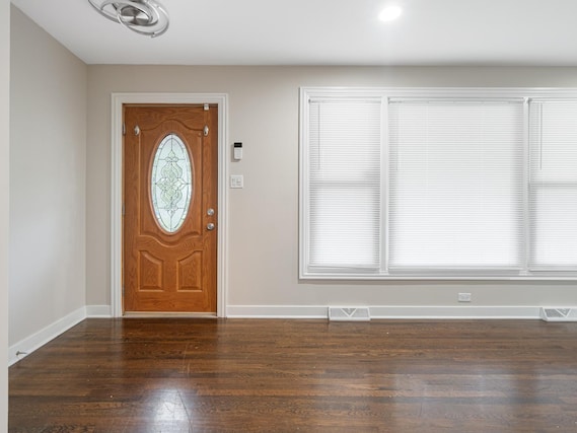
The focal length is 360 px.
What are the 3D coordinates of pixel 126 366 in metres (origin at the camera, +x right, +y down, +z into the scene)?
(-1.09, 1.01, 2.38)

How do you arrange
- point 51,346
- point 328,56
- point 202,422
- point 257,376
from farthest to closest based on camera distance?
point 328,56, point 51,346, point 257,376, point 202,422

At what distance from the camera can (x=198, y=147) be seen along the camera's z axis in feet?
11.5

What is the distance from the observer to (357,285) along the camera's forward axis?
3.58 metres

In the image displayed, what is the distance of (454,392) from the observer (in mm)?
2129

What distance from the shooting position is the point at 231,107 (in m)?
3.49

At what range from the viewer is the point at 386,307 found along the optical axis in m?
3.58

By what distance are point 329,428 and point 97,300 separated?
266 centimetres

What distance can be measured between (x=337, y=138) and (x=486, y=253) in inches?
72.6

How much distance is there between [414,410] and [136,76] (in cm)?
353

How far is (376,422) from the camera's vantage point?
5.99 feet

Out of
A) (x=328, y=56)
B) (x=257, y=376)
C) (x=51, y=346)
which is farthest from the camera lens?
(x=328, y=56)

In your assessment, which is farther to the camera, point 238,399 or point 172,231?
point 172,231

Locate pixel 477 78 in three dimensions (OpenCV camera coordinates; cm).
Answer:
(184, -135, 359)

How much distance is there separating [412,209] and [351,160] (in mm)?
766

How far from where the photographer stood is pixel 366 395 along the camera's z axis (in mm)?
2068

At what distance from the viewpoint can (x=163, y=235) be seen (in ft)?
11.5

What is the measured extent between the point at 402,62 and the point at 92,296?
3739 mm

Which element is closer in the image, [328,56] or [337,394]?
[337,394]

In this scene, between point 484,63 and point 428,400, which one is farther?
point 484,63

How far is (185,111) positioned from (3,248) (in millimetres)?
2555

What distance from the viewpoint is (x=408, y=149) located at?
3564 millimetres

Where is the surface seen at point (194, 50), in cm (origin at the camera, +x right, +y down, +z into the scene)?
(-84, -147, 315)
